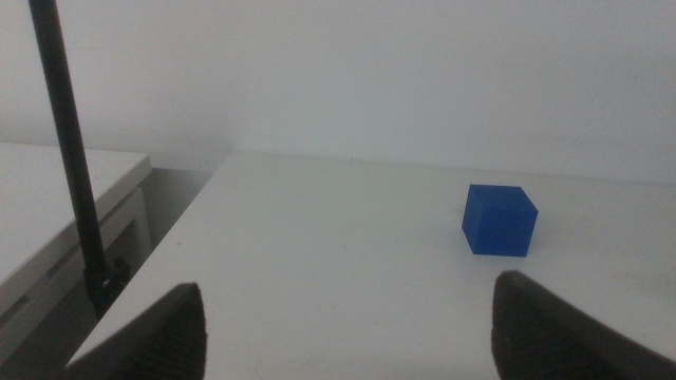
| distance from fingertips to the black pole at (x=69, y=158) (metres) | 0.412 |
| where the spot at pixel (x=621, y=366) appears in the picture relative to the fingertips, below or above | below |
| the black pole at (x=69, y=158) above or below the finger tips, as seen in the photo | above |
